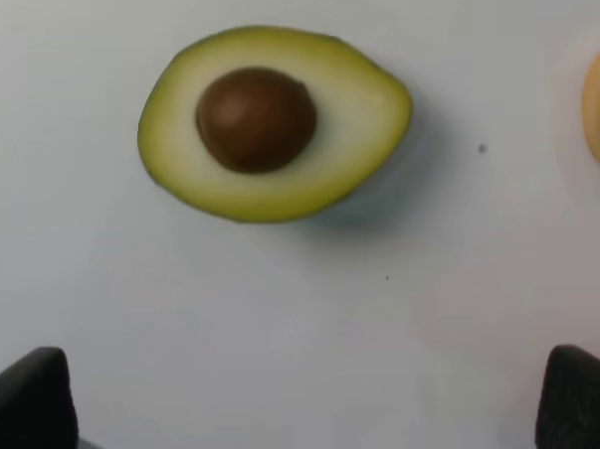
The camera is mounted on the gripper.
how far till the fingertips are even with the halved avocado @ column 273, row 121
3.0 in in the pointing direction.
